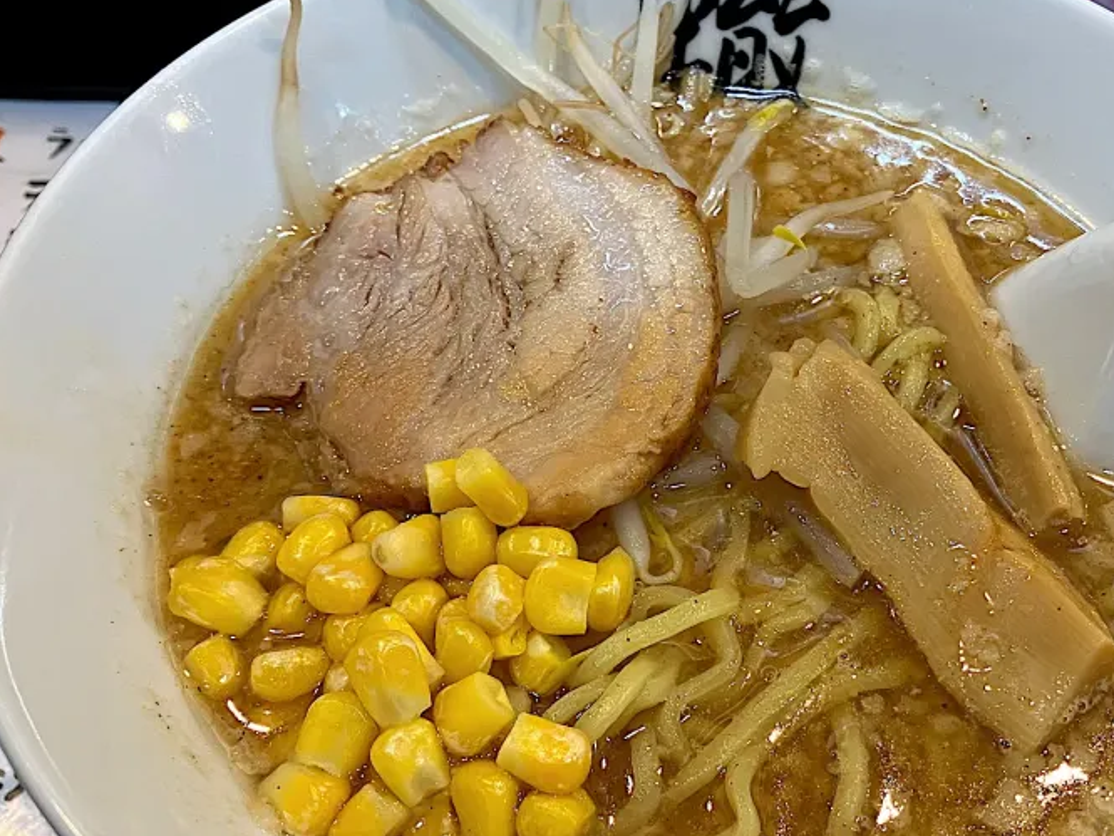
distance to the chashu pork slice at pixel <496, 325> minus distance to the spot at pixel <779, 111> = -39 mm.
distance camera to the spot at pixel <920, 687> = 187 mm.
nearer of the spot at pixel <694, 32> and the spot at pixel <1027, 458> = The spot at pixel <1027, 458>.
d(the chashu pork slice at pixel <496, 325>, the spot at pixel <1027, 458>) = 82 mm.
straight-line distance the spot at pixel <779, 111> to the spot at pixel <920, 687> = 116 mm.
